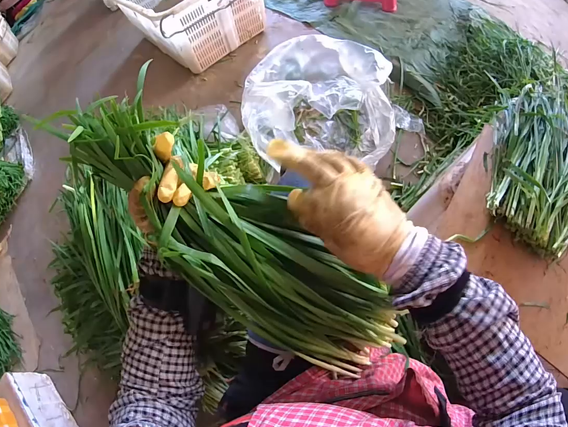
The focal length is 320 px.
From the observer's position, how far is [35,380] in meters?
0.773

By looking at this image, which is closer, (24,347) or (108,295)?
(108,295)

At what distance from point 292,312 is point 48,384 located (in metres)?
1.166

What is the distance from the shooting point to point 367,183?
0.943ft

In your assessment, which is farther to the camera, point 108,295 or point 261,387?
point 108,295

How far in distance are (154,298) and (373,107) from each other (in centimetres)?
92.7

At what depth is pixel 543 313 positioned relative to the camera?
41.8cm

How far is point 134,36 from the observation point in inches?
56.36

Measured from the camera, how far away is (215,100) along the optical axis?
3.853 ft

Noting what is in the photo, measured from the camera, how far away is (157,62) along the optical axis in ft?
4.422

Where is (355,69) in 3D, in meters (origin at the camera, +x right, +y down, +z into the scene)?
(0.242, -0.488, 0.982)

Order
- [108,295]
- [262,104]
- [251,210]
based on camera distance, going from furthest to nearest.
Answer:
[262,104], [108,295], [251,210]

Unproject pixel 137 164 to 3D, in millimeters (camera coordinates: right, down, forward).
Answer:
(-143, -50, 287)

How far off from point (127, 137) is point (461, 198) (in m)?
0.519

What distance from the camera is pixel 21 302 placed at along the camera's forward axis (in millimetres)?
997

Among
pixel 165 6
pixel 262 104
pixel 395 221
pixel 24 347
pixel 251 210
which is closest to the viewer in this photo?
pixel 395 221

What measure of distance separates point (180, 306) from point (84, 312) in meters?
0.390

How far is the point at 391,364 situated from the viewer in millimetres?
373

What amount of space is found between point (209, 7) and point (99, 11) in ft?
4.352

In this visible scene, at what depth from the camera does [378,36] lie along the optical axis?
3.911ft

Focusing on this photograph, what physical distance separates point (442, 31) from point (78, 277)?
167.2cm

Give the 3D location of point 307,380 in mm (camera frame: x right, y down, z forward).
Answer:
(32, 218, 376)

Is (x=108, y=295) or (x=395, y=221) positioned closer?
(x=395, y=221)
